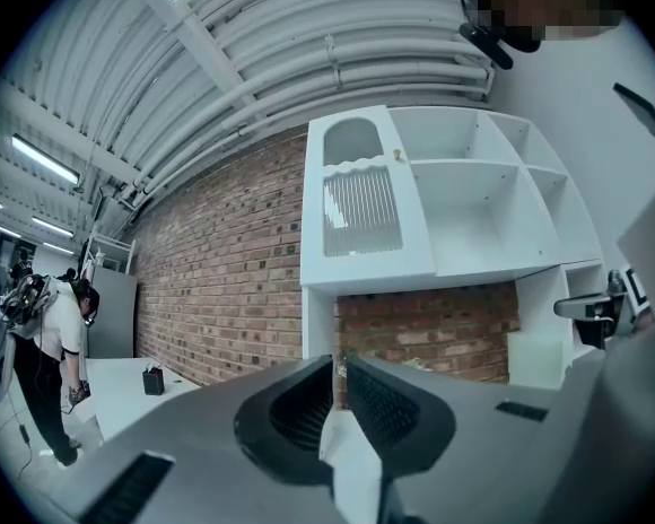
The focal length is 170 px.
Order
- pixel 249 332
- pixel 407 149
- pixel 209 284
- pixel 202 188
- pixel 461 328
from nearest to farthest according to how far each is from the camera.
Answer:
1. pixel 461 328
2. pixel 407 149
3. pixel 249 332
4. pixel 209 284
5. pixel 202 188

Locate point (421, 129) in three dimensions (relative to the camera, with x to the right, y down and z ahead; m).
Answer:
(0.391, -0.575, 0.565)

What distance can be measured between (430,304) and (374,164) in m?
0.534

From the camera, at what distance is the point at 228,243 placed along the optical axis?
3.269 feet

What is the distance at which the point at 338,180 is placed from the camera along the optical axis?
1.523 feet

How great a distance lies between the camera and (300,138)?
1110 mm

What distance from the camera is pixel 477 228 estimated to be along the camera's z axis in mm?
532

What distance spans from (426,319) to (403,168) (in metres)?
0.529

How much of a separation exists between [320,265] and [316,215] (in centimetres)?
14.0

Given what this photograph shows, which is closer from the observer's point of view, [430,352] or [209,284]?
[430,352]

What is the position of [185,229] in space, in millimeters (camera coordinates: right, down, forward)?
(-1224, -287, 1244)

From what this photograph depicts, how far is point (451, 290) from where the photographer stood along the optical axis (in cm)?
56.6

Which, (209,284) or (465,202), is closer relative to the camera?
(465,202)

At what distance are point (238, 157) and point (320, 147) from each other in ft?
3.980

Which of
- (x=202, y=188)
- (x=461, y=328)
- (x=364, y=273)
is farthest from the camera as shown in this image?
(x=202, y=188)

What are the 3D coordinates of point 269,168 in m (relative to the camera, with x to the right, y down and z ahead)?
(-0.411, -0.653, 1.096)

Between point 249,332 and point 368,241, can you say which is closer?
point 368,241

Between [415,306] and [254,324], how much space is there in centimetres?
73.7

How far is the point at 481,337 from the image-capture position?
0.479 m

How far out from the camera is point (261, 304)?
2.631 feet

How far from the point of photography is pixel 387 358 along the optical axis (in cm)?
57.2

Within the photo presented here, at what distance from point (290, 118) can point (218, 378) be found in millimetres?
1913

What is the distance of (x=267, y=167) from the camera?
111.0cm
